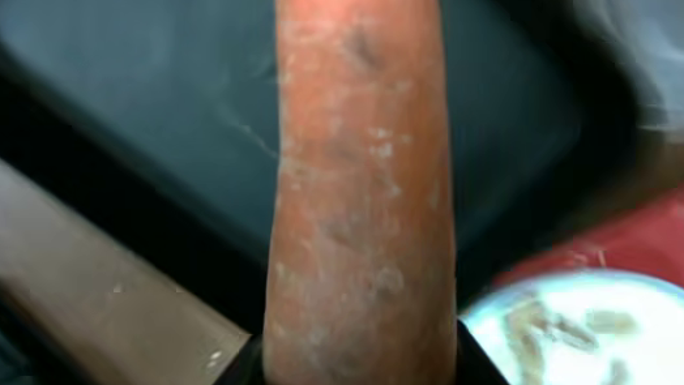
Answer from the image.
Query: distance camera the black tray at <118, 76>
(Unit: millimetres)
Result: 199mm.
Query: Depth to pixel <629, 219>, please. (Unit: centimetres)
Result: 20.3cm.
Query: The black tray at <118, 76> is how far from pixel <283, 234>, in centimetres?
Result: 16.7cm.
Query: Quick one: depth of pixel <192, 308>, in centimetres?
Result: 24.0cm.
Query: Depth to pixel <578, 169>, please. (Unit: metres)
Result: 0.197m.
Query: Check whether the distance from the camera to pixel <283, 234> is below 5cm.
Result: Nope.
